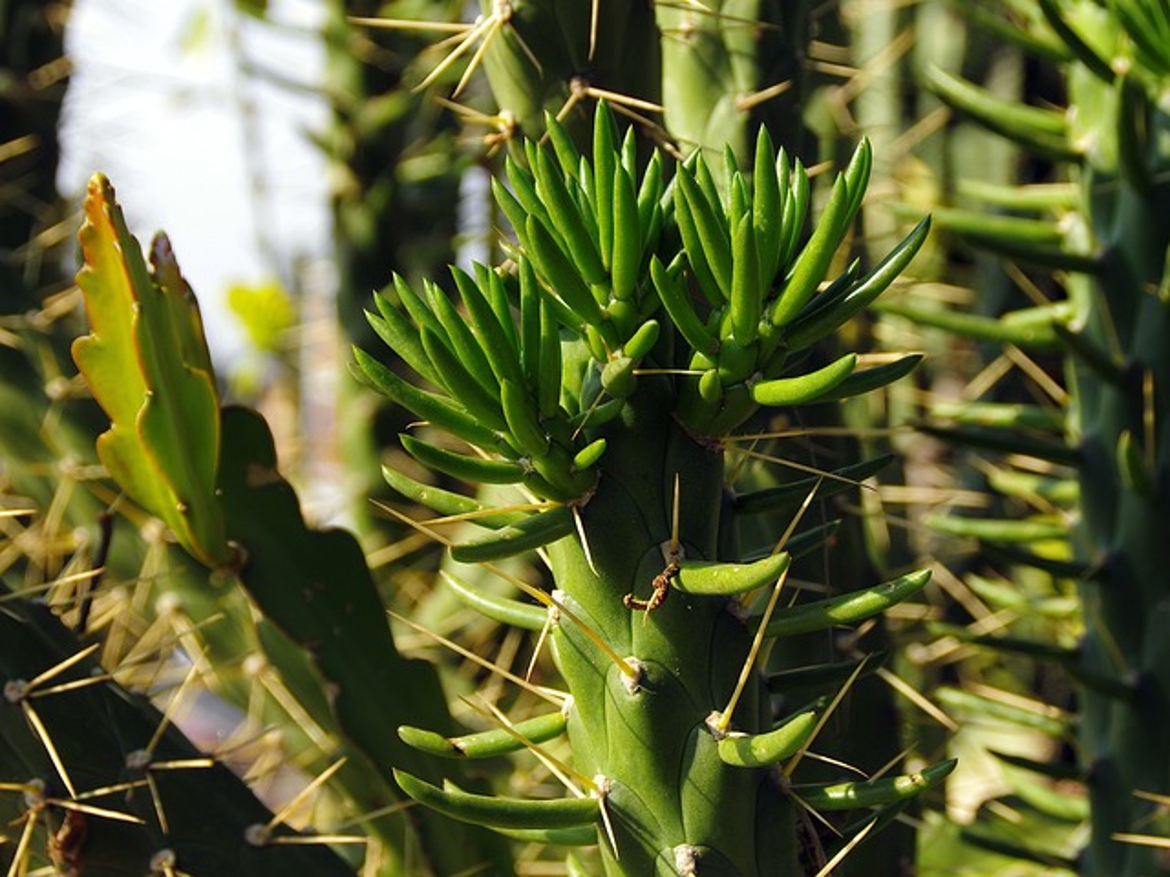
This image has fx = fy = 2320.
What depth does the camera see the ribbed cactus stem at x=666, y=664 at? (Unit: m) Just the number.
Answer:
0.701
How far is the surface at x=585, y=574 from me, looking through this camera? (Unit: m) Just the number.
Answer:
0.710
Could you check if the surface at x=635, y=560 is closer to the camera than 0.4 metres? (Y/N)
Answer:
N.
Estimate how far from the lens the surface at x=666, y=717 is. (Unit: m) Just the number.
Answer:
0.700
